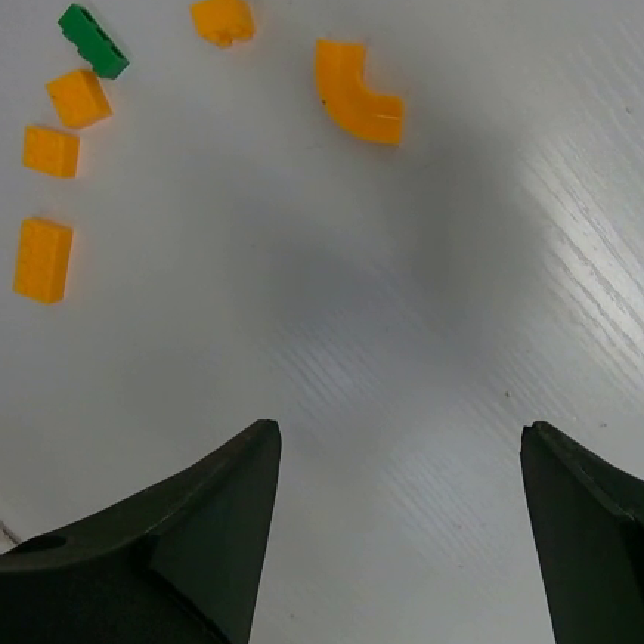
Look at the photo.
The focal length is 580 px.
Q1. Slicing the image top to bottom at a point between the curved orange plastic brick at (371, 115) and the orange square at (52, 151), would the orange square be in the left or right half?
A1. Left

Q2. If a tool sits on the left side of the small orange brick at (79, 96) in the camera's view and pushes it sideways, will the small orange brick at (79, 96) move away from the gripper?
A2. No

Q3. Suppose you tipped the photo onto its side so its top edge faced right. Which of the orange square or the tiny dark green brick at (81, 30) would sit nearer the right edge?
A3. The tiny dark green brick

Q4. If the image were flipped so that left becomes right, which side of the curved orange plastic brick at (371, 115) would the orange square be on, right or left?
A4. Right

